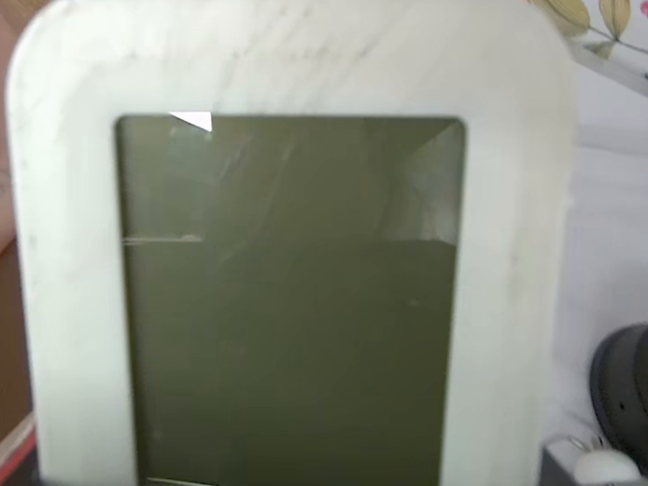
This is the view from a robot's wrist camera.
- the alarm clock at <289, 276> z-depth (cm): 7.3
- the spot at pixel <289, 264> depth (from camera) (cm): 7.3
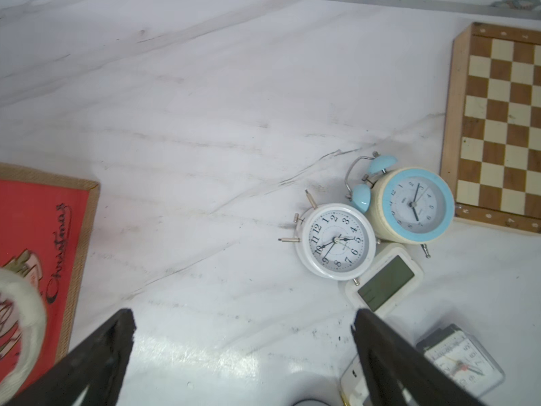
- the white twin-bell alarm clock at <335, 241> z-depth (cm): 27.8
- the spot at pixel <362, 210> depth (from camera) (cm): 28.7
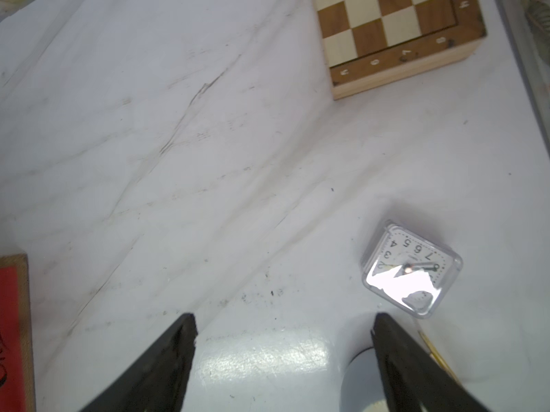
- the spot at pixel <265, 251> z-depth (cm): 24.6
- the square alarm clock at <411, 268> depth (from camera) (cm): 18.6
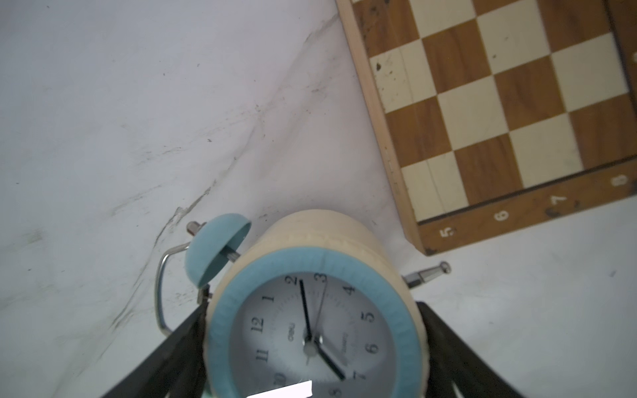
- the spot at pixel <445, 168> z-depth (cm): 10.8
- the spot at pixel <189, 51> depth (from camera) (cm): 14.5
